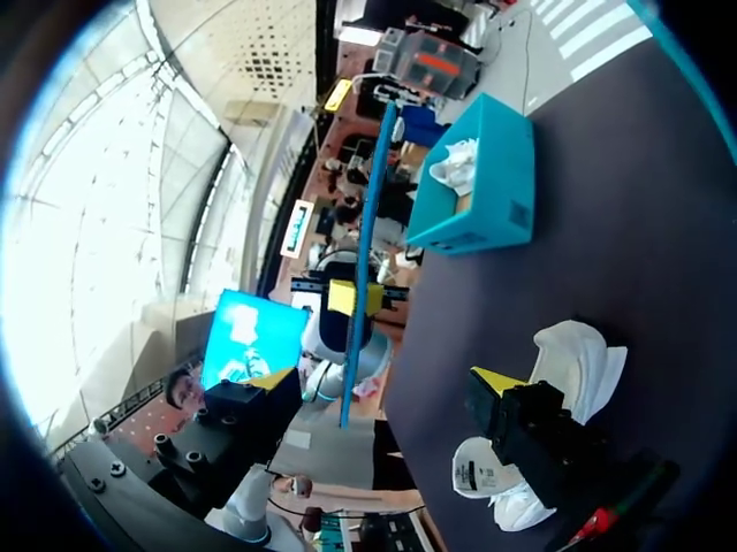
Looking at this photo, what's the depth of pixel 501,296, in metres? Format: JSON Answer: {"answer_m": 0.433}
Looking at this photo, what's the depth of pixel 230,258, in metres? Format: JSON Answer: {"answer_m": 5.395}
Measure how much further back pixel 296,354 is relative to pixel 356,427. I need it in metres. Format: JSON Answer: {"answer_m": 0.589}
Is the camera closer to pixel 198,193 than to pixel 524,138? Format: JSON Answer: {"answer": false}
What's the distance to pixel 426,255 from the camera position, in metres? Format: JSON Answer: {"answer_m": 0.916}
